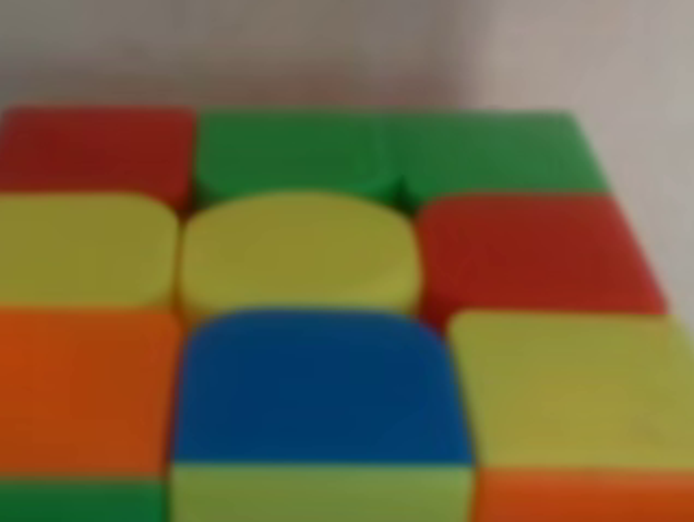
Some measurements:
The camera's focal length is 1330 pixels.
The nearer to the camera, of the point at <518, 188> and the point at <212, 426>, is the point at <212, 426>.
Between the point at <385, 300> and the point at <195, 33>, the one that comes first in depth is the point at <385, 300>.
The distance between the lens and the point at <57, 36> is 13.7 centimeters.
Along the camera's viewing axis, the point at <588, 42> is 14.1 centimeters out.
